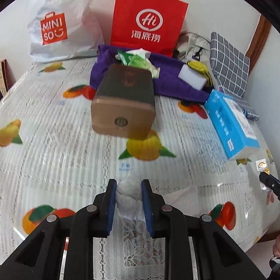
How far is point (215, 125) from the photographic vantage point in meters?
0.27

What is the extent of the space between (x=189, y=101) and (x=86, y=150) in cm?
26.1

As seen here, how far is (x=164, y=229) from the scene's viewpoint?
0.204 feet

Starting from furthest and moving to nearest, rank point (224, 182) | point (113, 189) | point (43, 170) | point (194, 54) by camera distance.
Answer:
point (194, 54), point (224, 182), point (43, 170), point (113, 189)

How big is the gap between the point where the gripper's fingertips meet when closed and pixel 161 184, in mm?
59

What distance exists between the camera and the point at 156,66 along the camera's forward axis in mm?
386

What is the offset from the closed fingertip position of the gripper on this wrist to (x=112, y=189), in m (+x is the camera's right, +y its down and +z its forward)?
(-0.010, -0.004, -0.027)

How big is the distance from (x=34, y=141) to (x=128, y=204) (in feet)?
0.56

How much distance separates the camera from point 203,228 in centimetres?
5.6

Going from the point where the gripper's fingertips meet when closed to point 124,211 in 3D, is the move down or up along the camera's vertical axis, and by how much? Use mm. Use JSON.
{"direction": "down", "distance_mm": 22}

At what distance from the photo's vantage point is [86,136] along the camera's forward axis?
0.18 m

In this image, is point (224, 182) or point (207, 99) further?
point (207, 99)

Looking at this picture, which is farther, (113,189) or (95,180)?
(95,180)

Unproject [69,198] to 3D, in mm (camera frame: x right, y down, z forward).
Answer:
(-83, 68, 128)

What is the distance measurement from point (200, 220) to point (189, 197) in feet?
0.20

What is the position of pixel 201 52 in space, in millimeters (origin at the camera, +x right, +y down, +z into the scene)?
(245, -340, 392)

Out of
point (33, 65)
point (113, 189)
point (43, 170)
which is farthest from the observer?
point (33, 65)

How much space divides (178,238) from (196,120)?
26.2 centimetres

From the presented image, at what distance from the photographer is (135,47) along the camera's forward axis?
1.241 ft

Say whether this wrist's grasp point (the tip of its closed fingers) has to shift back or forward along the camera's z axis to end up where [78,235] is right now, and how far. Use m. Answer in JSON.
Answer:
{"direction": "back", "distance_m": 0.080}

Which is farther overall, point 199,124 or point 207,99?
point 207,99

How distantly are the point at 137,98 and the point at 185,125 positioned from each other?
131 millimetres

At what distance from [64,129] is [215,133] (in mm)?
300

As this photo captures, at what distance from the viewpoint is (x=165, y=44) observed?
1.228 feet

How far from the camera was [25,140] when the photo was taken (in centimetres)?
15.1

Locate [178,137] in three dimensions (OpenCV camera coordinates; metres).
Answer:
(0.069, -0.006, 0.228)

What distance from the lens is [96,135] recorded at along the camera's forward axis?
0.19 m
